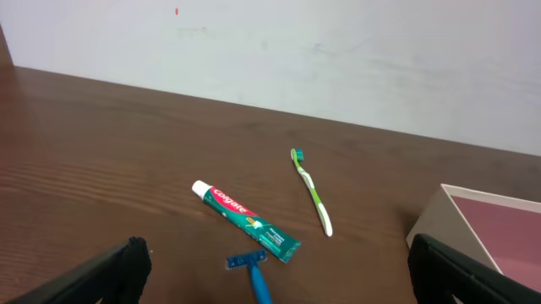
**Forward gap along the gripper's axis between gripper tips and the toothpaste tube?
1. 12.4 inches 2. 6.7 inches**
2

**From the end effector's own viewpoint, up or down to point at the blue razor?
1. down 2. up**
1

**the depth at the green toothbrush?
1. 14.9 inches 2. 9.7 inches**
1

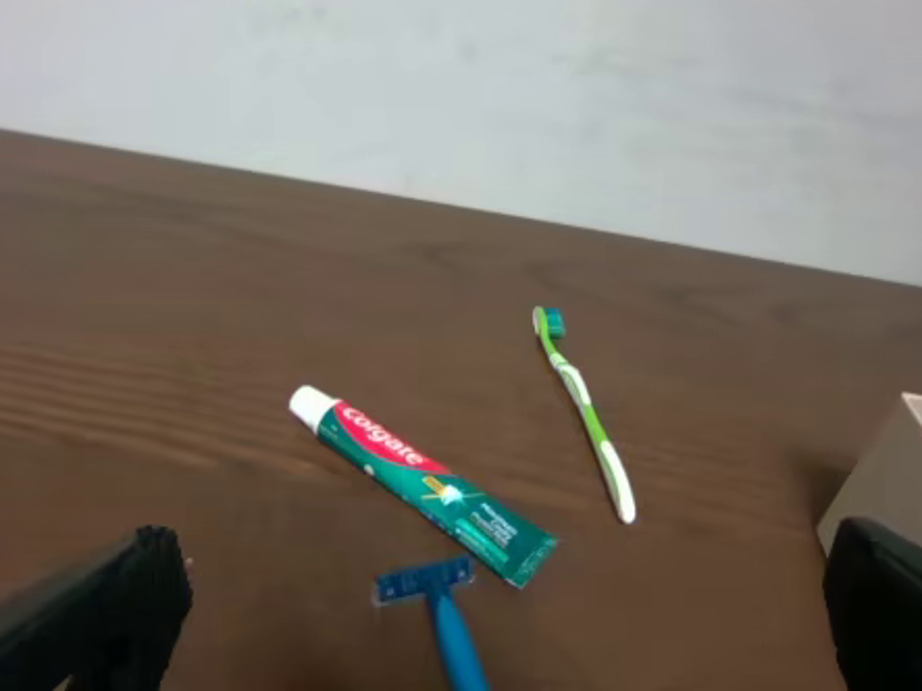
**Forward gap along the gripper's axis between gripper tips and the green toothbrush?
1. 6.2 inches 2. 3.9 inches 3. 2.5 inches 4. 9.7 inches**
4

**From the end effector's own viewpoint, up or down to point at the blue razor?
1. up 2. down**
2

**the depth at the blue razor?
1. 69.4 inches 2. 18.9 inches 3. 9.8 inches 4. 36.2 inches**
3

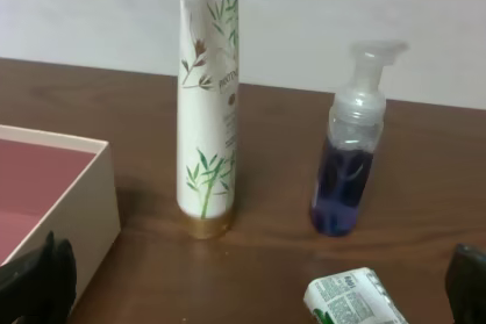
**Forward gap along the gripper's axis between gripper tips and the blue pump bottle?
1. 7.6 inches 2. 2.8 inches 3. 1.7 inches 4. 4.6 inches**
1

**From the end effector's own viewpoint, up or down to point at the green-white packet?
1. down 2. up**
1

**the depth at the green-white packet?
1. 9.6 inches 2. 5.1 inches 3. 18.0 inches 4. 33.8 inches**
1

